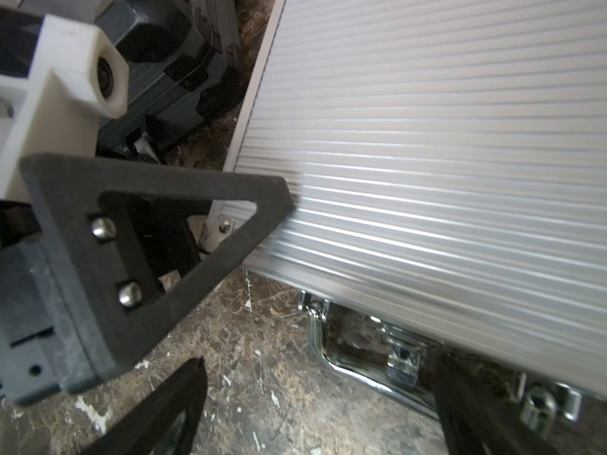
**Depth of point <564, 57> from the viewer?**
About 0.076m

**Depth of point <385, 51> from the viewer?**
About 0.108m

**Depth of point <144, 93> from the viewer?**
About 0.210m

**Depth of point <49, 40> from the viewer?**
About 0.113m

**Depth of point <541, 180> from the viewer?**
About 0.072m

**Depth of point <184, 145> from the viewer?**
About 0.274m

